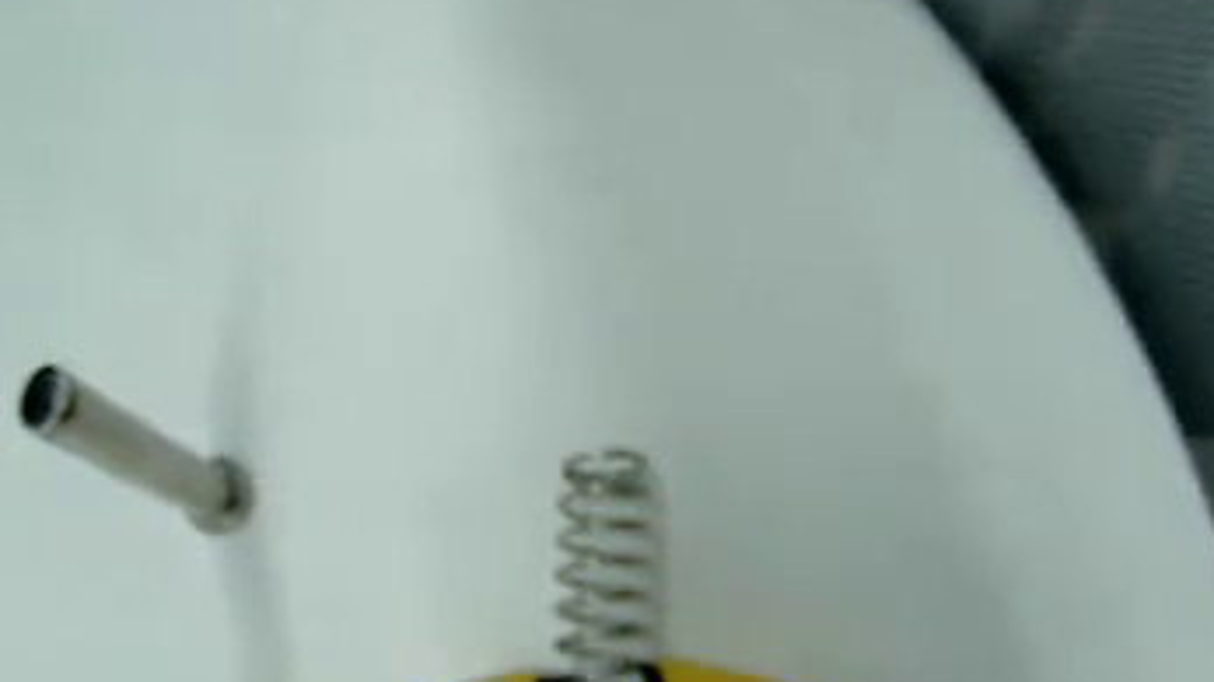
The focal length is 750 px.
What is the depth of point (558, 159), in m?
0.173
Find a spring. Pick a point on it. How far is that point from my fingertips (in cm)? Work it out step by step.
Where the fingertips would meet: pixel (603, 677), depth ~ 11.6 cm
Spring: pixel (610, 501), depth ~ 13.5 cm
Forward = object depth - fingertip depth = 13.5 - 11.6 = 1.9 cm
Right of the fingertips ~ 0.2 cm
Down from the fingertips ~ -2.7 cm
Distance = sqrt(forward**2 + right**2 + down**2) = sqrt(1.9**2 + 0.2**2 + (-2.7)**2) = 3.3 cm
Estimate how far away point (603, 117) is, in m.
0.178
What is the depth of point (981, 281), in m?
0.147
